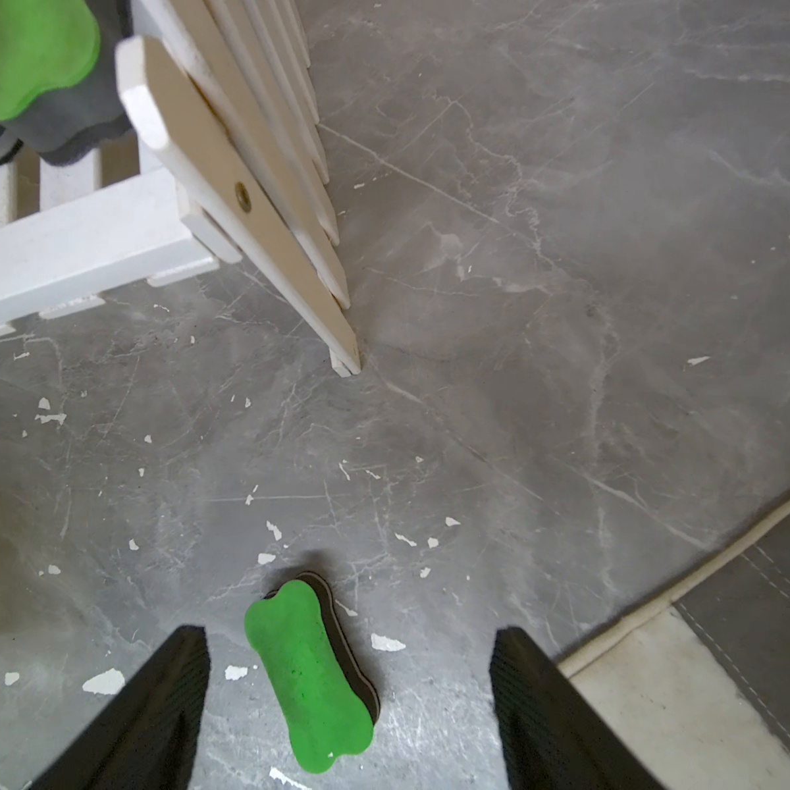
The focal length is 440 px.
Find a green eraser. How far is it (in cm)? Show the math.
Position in the image: (308, 662)
Edge pixels: (274, 690), (352, 655)
Size in the image = √((352 - 274)² + (690 - 655)²) = 85 px
Physical size ≈ 3.7 cm
Depth = focal length · physical size / size in the image = 440 · 3.7 / 85 = 19.2 cm
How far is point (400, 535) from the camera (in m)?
0.218
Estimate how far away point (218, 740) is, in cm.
22.2
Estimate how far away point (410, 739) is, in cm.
20.2
